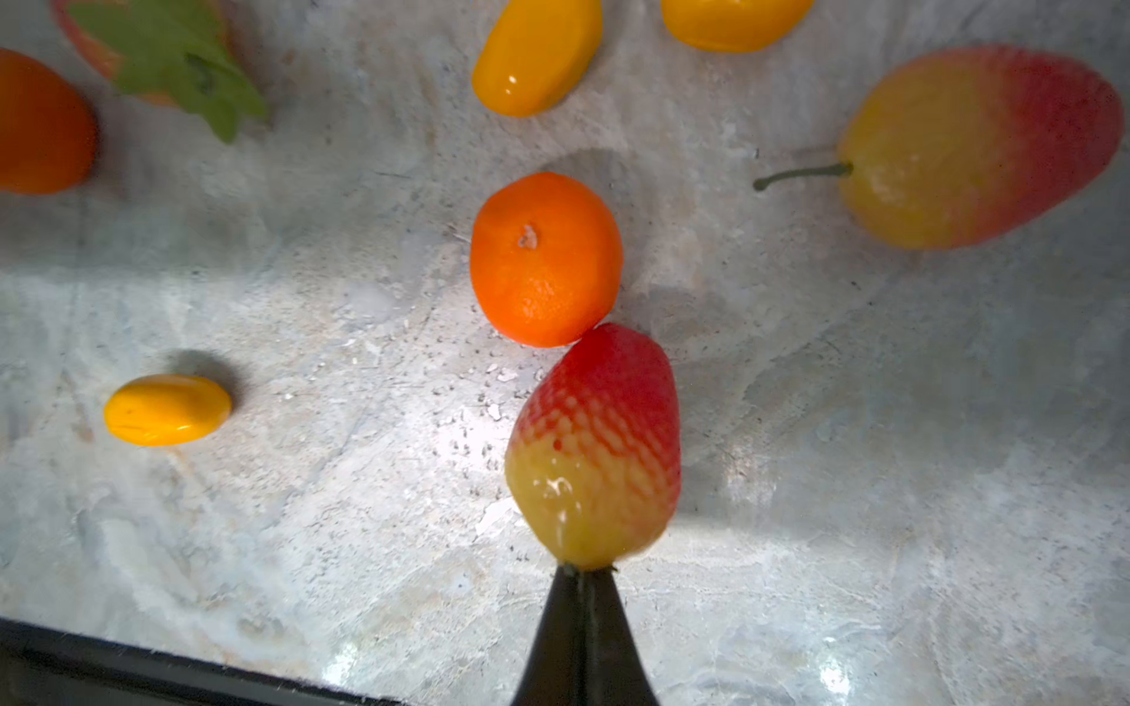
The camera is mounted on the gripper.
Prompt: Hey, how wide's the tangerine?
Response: approx. 0.042 m

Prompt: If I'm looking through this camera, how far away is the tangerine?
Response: approx. 0.100 m

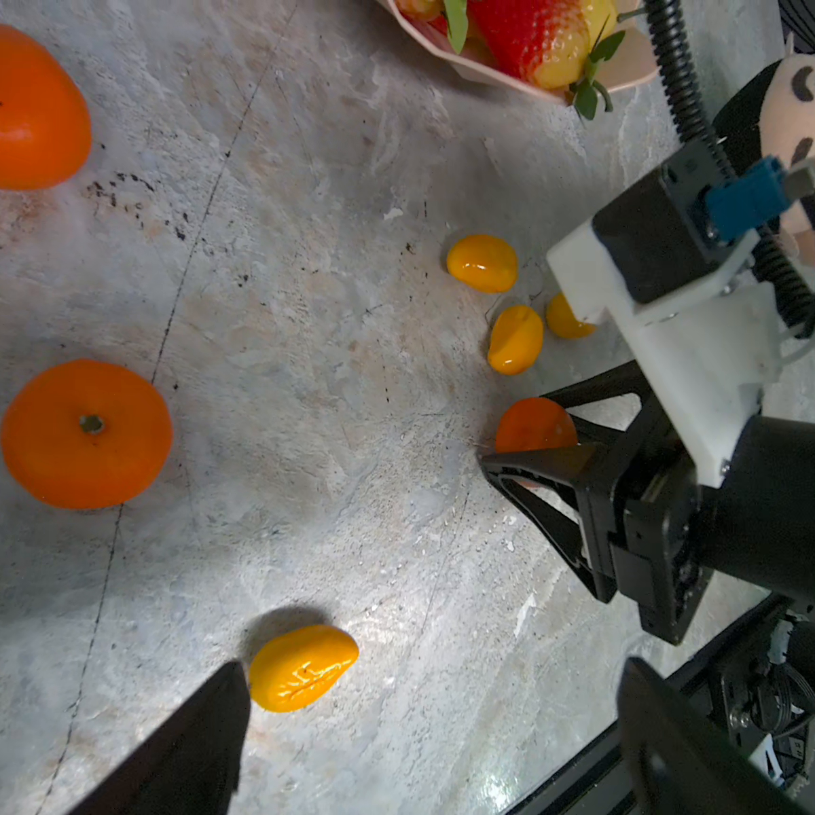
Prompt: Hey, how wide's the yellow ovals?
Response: approx. 0.027 m

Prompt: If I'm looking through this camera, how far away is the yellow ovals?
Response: approx. 0.230 m

